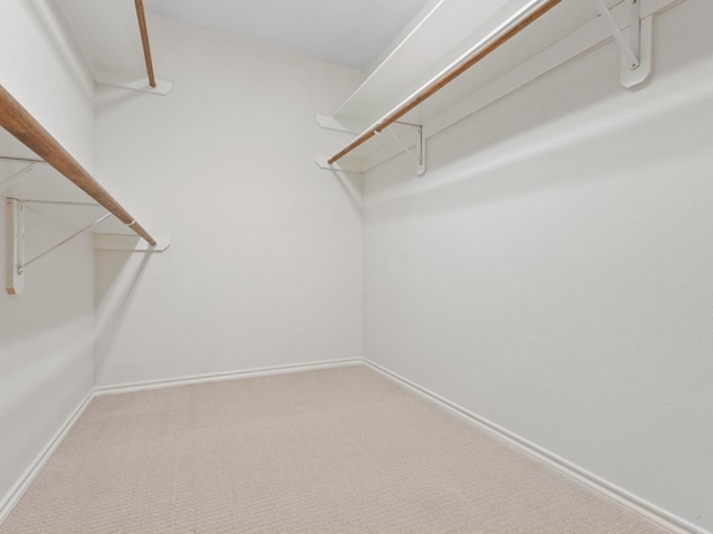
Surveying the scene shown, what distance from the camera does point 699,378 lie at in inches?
39.0

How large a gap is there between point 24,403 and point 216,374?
1.23 meters

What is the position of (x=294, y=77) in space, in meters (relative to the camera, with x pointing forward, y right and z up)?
(2.73, -0.43, 1.33)

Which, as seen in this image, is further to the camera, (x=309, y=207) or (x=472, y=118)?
(x=309, y=207)

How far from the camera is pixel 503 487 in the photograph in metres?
1.27

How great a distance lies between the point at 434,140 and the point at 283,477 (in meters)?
1.77

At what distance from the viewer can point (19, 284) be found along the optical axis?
49.6 inches

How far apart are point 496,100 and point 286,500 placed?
5.74ft

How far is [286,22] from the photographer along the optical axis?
2.42 meters

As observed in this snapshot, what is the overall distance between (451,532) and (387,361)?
1.54 metres

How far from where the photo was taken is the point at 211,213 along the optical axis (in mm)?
2522

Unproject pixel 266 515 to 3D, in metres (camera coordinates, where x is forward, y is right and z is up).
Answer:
(1.15, -0.27, -0.74)

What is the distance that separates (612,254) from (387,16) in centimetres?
199

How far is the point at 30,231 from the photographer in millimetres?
1398

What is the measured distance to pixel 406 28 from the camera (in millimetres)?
2452

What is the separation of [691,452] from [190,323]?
8.00 ft

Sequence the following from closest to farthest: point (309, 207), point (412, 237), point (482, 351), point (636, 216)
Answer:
point (636, 216) < point (482, 351) < point (412, 237) < point (309, 207)

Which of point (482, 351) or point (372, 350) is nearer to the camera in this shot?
point (482, 351)

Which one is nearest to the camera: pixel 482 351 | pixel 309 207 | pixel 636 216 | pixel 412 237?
pixel 636 216

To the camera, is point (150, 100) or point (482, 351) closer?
point (482, 351)

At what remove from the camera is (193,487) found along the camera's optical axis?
1.30m

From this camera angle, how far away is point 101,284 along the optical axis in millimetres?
2295

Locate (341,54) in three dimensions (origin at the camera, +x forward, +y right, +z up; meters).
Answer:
(2.75, -0.10, 1.51)
